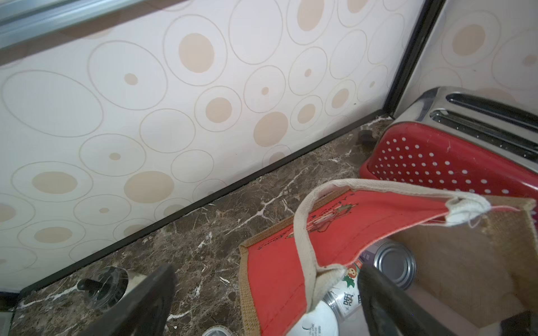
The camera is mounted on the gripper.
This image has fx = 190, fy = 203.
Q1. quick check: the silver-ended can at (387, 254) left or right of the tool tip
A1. right

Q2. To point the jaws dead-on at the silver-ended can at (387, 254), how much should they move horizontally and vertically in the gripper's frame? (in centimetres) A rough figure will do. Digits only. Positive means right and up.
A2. 21, -18

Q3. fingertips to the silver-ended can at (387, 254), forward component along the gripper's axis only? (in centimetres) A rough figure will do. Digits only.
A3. 16

